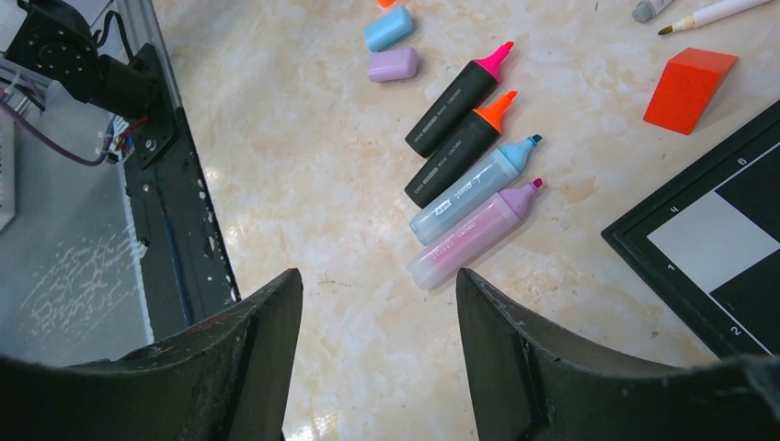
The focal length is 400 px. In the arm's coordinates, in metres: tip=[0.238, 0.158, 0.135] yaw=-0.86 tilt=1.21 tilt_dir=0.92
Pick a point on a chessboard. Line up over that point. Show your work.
Chessboard: pixel (712, 242)
Going straight down, the gripper lands at: (475, 304)
Gap right in the image ~ 0.123 m
Gap up in the image ~ 0.022 m
Image right, in the arm's axes = (cos(yaw), sin(yaw)) = (cos(-0.86), sin(-0.86)) = (0.652, -0.758)
Image up, in the arm's axes = (-sin(yaw), cos(yaw)) = (0.758, 0.652)
Move = gap right * image right + gap up * image up = 0.123 * (0.652, -0.758) + 0.022 * (0.758, 0.652) = (0.097, -0.079) m
Target = tip + move = (0.238, 0.158) + (0.097, -0.079) = (0.335, 0.079) m
Length of the move = sqrt(0.097**2 + (-0.079)**2) = 0.125 m
Lined up before moving (within 0.02 m)? 0.125 >= 0.02, so no
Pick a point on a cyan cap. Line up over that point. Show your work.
Cyan cap: pixel (386, 28)
Going straight down, the gripper lands at: (475, 304)
Gap right in the image ~ -0.054 m
Gap up in the image ~ 0.222 m
Image right, in the arm's axes = (cos(yaw), sin(yaw)) = (cos(-0.86), sin(-0.86)) = (0.652, -0.758)
Image up, in the arm's axes = (-sin(yaw), cos(yaw)) = (0.758, 0.652)
Move = gap right * image right + gap up * image up = -0.054 * (0.652, -0.758) + 0.222 * (0.758, 0.652) = (0.133, 0.186) m
Target = tip + move = (0.238, 0.158) + (0.133, 0.186) = (0.371, 0.344) m
Length of the move = sqrt(0.133**2 + 0.186**2) = 0.229 m
Lined up before moving (within 0.02 m)? 0.229 >= 0.02, so no
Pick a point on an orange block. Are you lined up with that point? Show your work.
Orange block: pixel (688, 89)
Going straight down, the gripper lands at: (475, 304)
Gap right in the image ~ 0.128 m
Gap up in the image ~ 0.104 m
Image right, in the arm's axes = (cos(yaw), sin(yaw)) = (cos(-0.86), sin(-0.86)) = (0.652, -0.758)
Image up, in the arm's axes = (-sin(yaw), cos(yaw)) = (0.758, 0.652)
Move = gap right * image right + gap up * image up = 0.128 * (0.652, -0.758) + 0.104 * (0.758, 0.652) = (0.162, -0.029) m
Target = tip + move = (0.238, 0.158) + (0.162, -0.029) = (0.400, 0.129) m
Length of the move = sqrt(0.162**2 + (-0.029)**2) = 0.165 m
Lined up (within 0.02 m)? 0.165 >= 0.02, so no
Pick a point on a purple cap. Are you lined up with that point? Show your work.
Purple cap: pixel (393, 65)
Going straight down, the gripper lands at: (475, 304)
Gap right in the image ~ -0.049 m
Gap up in the image ~ 0.184 m
Image right, in the arm's axes = (cos(yaw), sin(yaw)) = (cos(-0.86), sin(-0.86)) = (0.652, -0.758)
Image up, in the arm's axes = (-sin(yaw), cos(yaw)) = (0.758, 0.652)
Move = gap right * image right + gap up * image up = -0.049 * (0.652, -0.758) + 0.184 * (0.758, 0.652) = (0.108, 0.157) m
Target = tip + move = (0.238, 0.158) + (0.108, 0.157) = (0.346, 0.315) m
Length of the move = sqrt(0.108**2 + 0.157**2) = 0.191 m
Lined up (within 0.02 m)? 0.191 >= 0.02, so no
